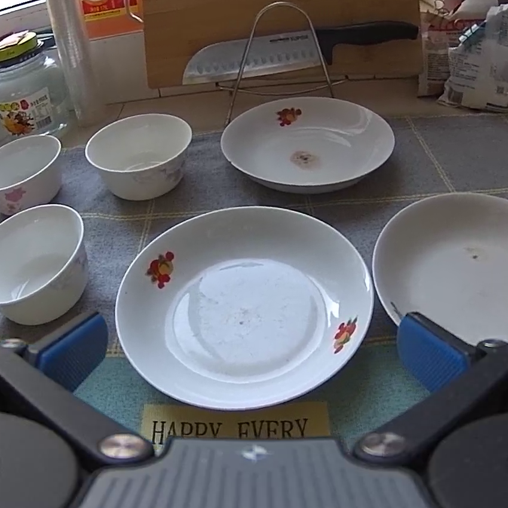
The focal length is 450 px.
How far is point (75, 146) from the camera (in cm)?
55.2
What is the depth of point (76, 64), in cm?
54.3
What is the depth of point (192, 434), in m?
0.251
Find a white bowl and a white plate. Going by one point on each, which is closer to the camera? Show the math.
White bowl: at (27, 268), depth ≈ 35.5 cm
White plate: at (236, 308), depth ≈ 32.1 cm
Compare the depths: 32.1 < 35.5
Closer to the camera: white plate
